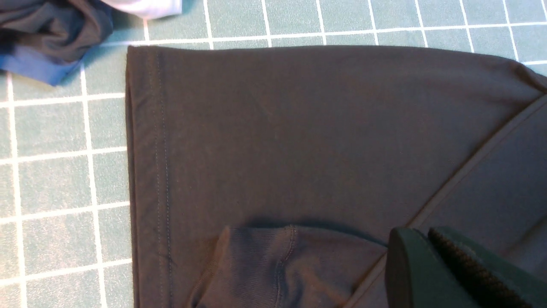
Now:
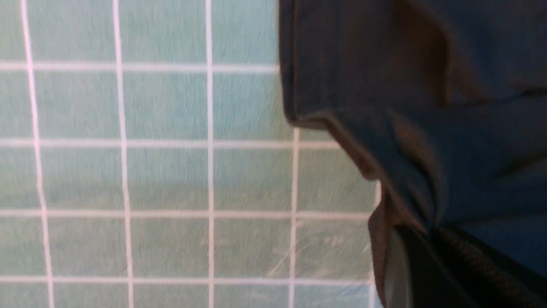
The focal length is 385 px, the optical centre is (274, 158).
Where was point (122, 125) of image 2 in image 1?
out of view
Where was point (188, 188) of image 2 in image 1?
out of view
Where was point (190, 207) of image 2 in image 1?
out of view
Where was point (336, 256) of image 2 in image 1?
out of view
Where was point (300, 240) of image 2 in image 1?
out of view
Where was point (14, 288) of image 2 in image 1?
out of view
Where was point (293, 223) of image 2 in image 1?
out of view
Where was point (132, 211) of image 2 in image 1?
out of view
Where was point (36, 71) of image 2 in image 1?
out of view
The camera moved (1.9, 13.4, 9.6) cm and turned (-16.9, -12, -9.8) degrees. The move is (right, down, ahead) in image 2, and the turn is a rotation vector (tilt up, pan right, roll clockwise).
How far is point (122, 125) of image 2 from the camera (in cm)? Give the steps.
Same point in image 1: out of view, so can't triangulate
Depth by eye: about 21.8 cm
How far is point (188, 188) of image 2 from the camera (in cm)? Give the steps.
Same point in image 1: out of view, so can't triangulate
Depth by eye: about 22.4 cm
